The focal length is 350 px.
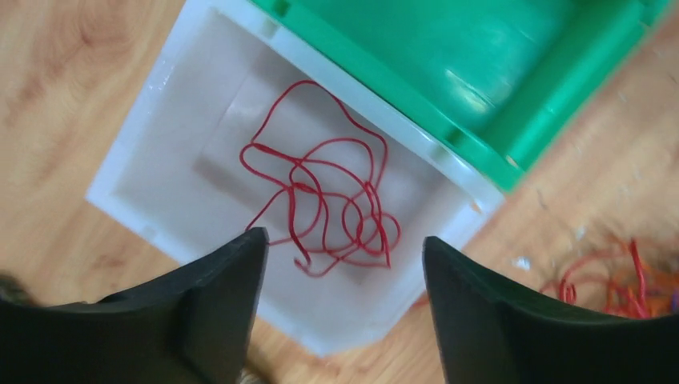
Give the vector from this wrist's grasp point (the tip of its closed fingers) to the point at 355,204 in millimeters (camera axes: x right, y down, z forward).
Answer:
(7, -12, 85)

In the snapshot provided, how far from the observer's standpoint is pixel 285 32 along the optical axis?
5.56 inches

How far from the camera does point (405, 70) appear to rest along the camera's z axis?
0.212 m

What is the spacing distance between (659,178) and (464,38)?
0.507ft

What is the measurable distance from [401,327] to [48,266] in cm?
27.8

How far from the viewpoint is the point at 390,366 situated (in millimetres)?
266

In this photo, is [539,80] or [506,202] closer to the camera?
[539,80]

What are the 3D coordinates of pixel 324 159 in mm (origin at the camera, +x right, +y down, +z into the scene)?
(-14, -24, 230)

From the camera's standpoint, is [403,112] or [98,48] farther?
[98,48]

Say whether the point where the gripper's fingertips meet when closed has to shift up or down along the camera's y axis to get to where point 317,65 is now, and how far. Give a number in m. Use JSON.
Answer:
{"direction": "up", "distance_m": 0.073}

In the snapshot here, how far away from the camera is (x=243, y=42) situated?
179 millimetres

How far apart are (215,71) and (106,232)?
0.166 meters

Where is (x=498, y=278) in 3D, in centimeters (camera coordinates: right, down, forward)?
(4.3, 2.3, 9.7)

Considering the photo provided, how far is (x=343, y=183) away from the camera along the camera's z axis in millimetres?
233

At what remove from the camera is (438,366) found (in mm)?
263

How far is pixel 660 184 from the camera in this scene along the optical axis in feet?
0.720

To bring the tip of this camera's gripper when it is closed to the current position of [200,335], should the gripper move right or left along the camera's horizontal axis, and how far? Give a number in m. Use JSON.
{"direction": "left", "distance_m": 0.035}

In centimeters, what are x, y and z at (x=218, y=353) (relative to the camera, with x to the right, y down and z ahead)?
(-3.7, 4.5, 9.9)

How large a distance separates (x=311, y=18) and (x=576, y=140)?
0.597ft

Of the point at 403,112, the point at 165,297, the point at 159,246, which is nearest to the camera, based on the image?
the point at 165,297

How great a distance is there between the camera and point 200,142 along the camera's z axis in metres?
0.218

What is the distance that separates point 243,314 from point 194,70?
4.38 inches

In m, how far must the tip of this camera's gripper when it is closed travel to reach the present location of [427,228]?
0.075

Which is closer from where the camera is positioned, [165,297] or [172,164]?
[165,297]

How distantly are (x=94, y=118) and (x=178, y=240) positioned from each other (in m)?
0.138

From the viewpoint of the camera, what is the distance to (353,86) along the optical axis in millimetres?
144

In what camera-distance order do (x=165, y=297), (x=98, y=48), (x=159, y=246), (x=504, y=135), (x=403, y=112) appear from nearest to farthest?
(x=165, y=297)
(x=403, y=112)
(x=159, y=246)
(x=504, y=135)
(x=98, y=48)
